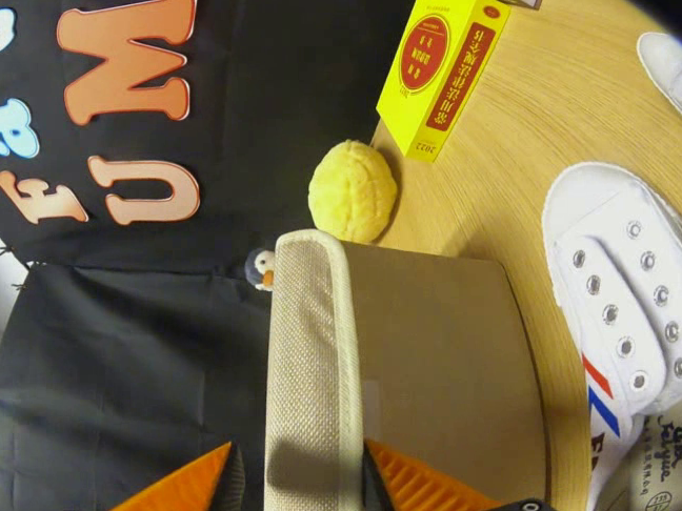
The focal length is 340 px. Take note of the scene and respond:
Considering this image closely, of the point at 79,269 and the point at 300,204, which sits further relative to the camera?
the point at 79,269

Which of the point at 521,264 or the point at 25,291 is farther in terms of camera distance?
the point at 25,291

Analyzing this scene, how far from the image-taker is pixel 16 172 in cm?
64.2

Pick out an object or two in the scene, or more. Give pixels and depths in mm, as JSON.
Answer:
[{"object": "wooden table", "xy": [536, 121], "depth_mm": 235}, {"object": "tan storage box", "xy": [441, 364], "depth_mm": 187}]

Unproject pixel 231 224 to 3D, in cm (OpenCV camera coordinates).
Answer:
(-31.2, -10.9, 95.7)

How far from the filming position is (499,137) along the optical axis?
287mm

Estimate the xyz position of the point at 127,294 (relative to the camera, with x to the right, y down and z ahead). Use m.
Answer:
(-0.738, 0.137, 1.034)

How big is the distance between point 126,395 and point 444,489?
3.602 ft

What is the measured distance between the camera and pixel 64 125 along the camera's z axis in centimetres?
57.2

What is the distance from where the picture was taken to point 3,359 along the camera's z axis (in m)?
0.736

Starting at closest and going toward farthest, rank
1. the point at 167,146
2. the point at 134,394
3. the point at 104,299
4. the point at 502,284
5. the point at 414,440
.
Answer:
the point at 414,440 → the point at 502,284 → the point at 167,146 → the point at 134,394 → the point at 104,299

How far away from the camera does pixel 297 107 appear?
65.4 centimetres

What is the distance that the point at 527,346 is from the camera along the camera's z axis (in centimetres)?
22.3

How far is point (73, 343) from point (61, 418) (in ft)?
1.010

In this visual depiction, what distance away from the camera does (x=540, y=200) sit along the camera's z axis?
0.786 feet

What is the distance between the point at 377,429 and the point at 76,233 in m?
1.188

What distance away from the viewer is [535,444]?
170 millimetres

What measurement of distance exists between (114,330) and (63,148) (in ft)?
2.301
